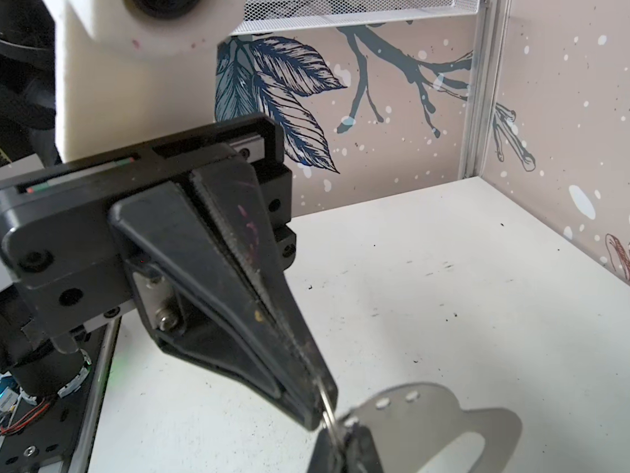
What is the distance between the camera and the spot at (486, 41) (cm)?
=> 70.7 centimetres
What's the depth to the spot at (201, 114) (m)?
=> 0.147 metres
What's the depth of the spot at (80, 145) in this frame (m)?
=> 0.126 metres
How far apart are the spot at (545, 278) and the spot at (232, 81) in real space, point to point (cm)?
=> 59.4 centimetres
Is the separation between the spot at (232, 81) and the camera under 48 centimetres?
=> no
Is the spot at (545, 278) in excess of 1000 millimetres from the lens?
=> no
